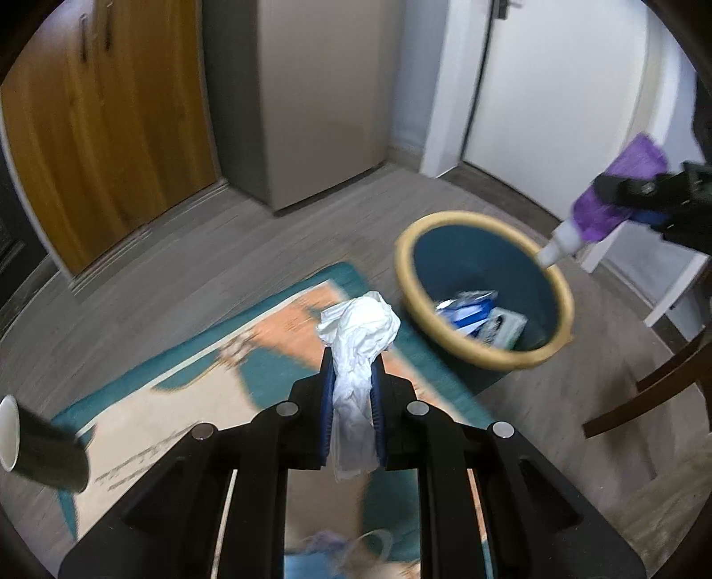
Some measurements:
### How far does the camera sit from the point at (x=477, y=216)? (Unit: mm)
399 mm

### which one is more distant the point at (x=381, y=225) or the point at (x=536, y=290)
The point at (x=381, y=225)

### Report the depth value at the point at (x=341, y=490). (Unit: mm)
190 mm

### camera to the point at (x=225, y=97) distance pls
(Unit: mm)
574 mm

